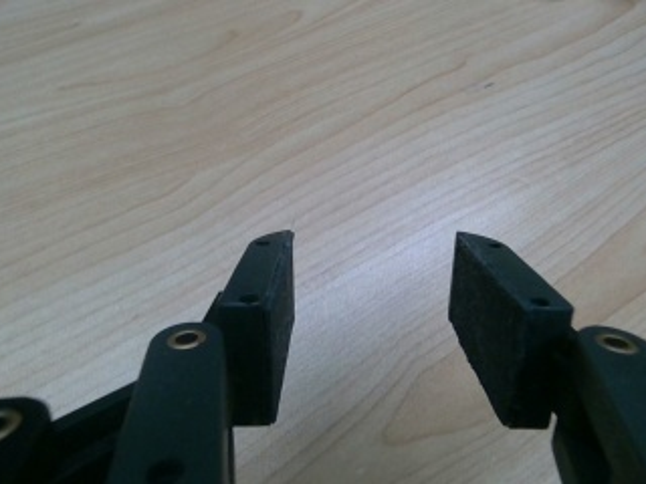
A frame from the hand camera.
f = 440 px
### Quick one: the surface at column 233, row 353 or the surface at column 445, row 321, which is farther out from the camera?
surface at column 445, row 321

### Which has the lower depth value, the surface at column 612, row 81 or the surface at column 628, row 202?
surface at column 628, row 202

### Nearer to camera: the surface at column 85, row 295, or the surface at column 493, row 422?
surface at column 493, row 422

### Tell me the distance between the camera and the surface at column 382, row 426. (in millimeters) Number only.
134

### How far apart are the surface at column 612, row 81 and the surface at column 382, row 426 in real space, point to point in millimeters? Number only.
212

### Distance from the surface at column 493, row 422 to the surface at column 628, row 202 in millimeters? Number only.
114

